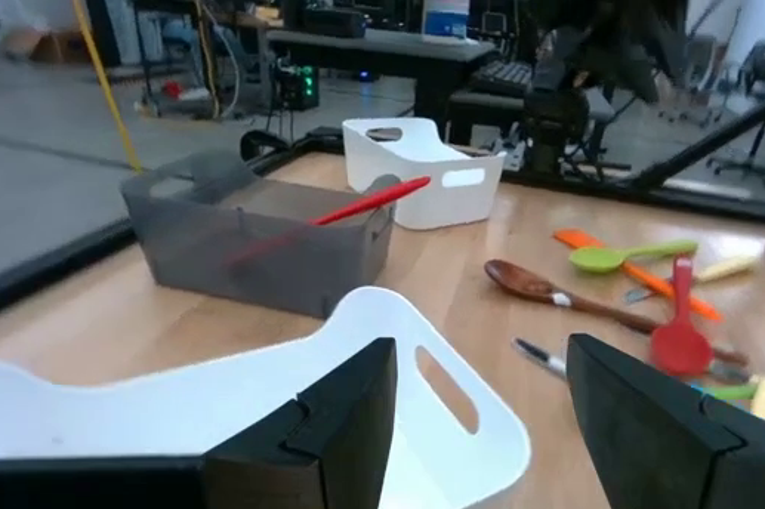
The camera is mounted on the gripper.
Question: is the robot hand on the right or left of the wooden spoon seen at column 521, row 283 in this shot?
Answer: Left

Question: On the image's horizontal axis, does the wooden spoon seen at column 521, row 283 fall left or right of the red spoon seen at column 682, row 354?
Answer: Left

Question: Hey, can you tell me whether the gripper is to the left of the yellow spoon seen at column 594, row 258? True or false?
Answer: True

